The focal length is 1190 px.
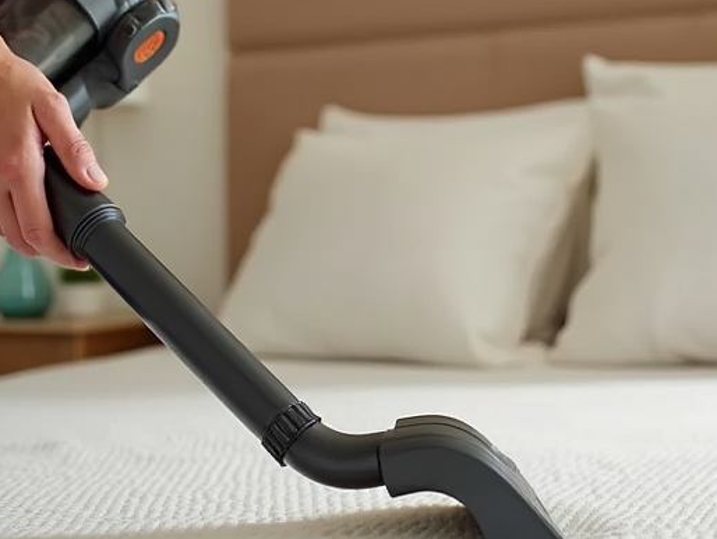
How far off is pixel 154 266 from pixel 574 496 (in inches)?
12.5

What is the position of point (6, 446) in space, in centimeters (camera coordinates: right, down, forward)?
(-32, 16, 110)

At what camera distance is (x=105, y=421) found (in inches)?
49.0

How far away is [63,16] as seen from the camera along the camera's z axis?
1.02 metres

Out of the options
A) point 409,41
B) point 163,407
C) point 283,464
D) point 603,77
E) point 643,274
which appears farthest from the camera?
point 409,41

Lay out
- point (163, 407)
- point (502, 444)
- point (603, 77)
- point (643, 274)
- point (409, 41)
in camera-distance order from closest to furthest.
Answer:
1. point (502, 444)
2. point (163, 407)
3. point (643, 274)
4. point (603, 77)
5. point (409, 41)

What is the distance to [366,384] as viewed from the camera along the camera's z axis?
1.54 metres

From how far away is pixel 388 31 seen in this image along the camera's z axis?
2.42 m

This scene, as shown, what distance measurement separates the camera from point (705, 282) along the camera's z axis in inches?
62.5

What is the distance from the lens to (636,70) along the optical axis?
1989 mm

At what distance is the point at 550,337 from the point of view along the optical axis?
1992mm

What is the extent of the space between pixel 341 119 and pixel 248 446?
132cm

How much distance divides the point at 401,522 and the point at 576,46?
5.33 ft

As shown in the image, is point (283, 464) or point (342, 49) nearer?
point (283, 464)

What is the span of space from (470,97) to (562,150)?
1.26ft

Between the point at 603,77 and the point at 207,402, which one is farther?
the point at 603,77

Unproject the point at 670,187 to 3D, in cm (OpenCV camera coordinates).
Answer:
(45, -12, 169)

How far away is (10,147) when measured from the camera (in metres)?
0.80

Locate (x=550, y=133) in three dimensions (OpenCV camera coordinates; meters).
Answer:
(0.32, -0.23, 1.97)

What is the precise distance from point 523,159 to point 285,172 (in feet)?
1.57

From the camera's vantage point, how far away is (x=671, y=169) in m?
1.71

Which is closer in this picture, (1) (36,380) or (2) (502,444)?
(2) (502,444)

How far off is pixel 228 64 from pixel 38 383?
3.95 ft
